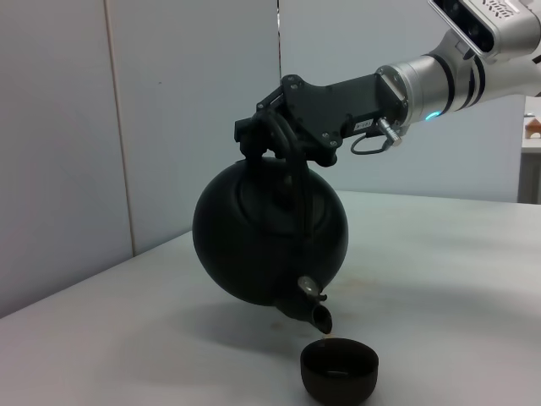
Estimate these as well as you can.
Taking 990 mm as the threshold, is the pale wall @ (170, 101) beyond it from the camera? No.
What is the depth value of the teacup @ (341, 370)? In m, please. 0.367 m.
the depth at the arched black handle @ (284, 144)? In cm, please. 35.5 cm.
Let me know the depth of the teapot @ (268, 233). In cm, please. 36.8 cm.
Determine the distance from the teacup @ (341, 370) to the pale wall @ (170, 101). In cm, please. 43.8 cm.
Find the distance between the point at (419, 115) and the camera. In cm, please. 42.1 cm.
